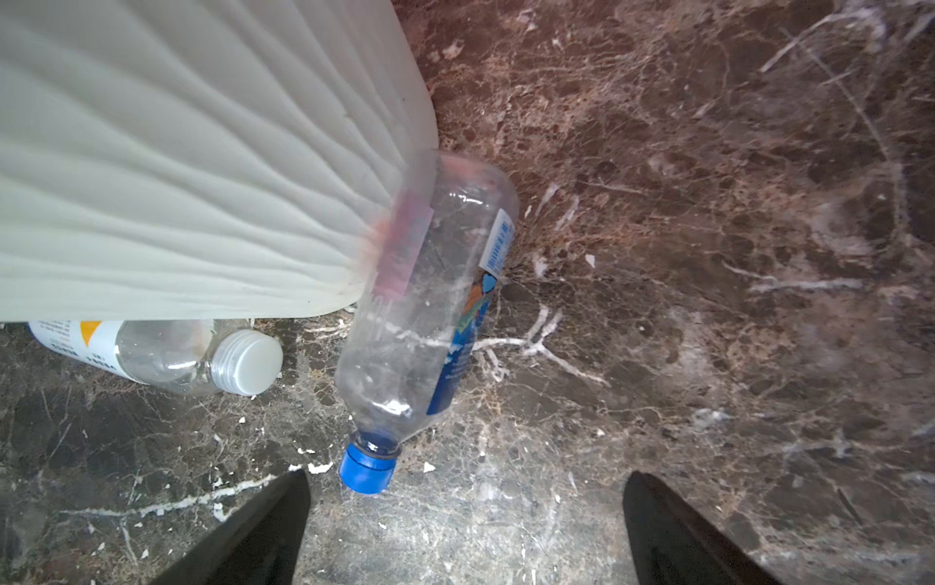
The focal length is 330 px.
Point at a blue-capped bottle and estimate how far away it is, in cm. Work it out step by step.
Position in the image: (420, 313)
Edge pixels: (362, 492), (472, 159)
Size in the image = √((472 - 362)² + (492 - 159)²) = 351 px
Real size ≈ 17.8 cm
Distance from the camera = focal length × real size / size in the image = 330 × 17.8 / 351 = 16.7 cm
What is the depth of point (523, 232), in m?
0.216
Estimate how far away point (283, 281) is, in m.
0.161
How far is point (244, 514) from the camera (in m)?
0.075
